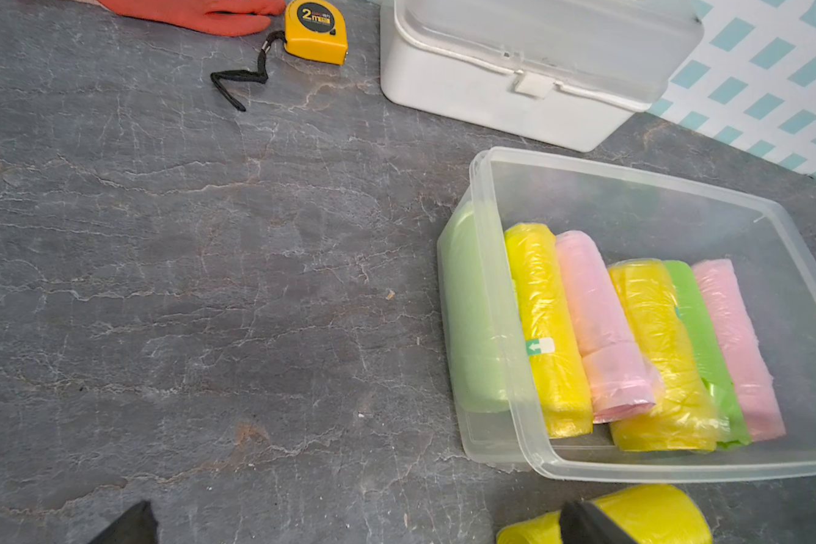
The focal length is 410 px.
For someone being photographed and looking back at this camera, is the storage box @ (652, 196) on their right or left?
a) left
b) right
a) left
Would nudging the yellow roll @ (664, 524) a little to the left in the camera's view make the gap between the yellow roll @ (664, 524) and the gripper smaller or larger?
a) smaller
b) larger
a) smaller
Say the storage box @ (652, 196) is blown rightward. Does it drift toward the middle or the edge of the image?
a) the edge
b) the middle
a) the edge
